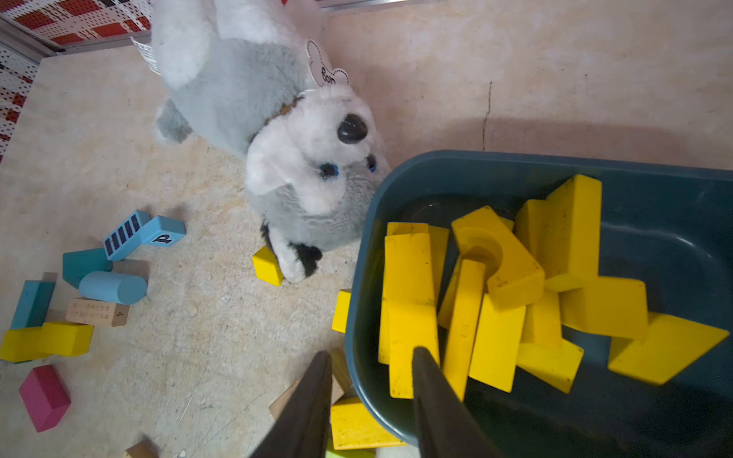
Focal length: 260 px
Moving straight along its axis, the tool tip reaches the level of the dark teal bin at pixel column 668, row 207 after 89 mm.
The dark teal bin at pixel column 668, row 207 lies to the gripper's right.
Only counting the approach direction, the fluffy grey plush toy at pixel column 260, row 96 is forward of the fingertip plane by 139 mm.
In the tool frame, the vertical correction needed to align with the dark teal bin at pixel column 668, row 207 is 25 mm up.
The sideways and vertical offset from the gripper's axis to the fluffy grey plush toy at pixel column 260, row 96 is 79 mm left and 83 mm up.
